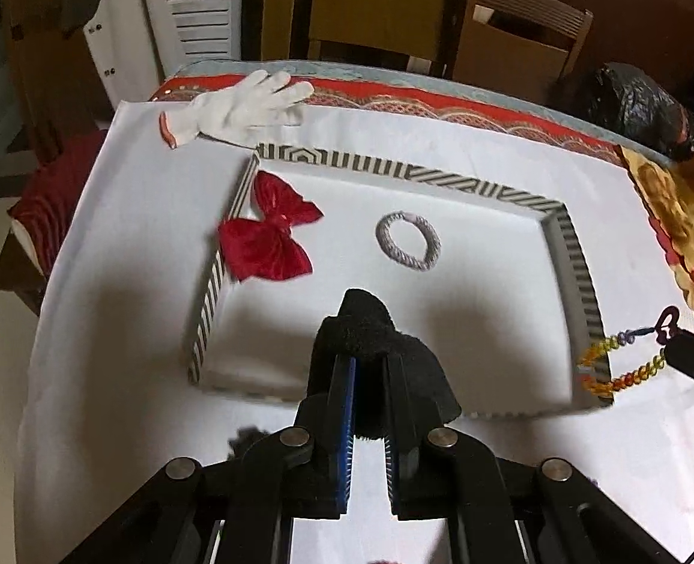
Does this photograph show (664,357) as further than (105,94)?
No

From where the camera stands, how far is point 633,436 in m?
0.26

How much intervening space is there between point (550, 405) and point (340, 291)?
0.21 m

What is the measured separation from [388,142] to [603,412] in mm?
376

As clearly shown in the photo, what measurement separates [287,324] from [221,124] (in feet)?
0.82

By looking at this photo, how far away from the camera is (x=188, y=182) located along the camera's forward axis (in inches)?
13.28

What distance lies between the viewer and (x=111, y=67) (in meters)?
0.64

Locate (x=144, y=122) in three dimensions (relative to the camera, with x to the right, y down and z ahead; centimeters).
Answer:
(-25.0, -19.0, 37.2)

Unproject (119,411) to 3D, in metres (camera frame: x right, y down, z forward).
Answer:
(-0.171, 0.097, 0.225)

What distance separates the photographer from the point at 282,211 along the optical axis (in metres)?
0.31

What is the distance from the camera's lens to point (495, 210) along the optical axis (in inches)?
14.62

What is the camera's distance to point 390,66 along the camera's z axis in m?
0.93

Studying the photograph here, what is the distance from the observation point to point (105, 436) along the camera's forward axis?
0.700 feet

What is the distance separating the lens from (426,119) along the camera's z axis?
1.459 feet

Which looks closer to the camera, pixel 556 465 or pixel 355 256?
pixel 556 465

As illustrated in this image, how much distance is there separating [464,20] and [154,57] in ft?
2.42

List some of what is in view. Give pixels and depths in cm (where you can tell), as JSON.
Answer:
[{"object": "grey braided ring", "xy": [409, 241]}, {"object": "rainbow coil bracelet", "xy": [618, 363]}, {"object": "red bow", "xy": [268, 233], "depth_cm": 28.8}, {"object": "striped-rim tray", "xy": [576, 253], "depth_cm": 32.5}]

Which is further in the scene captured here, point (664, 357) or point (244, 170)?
point (244, 170)
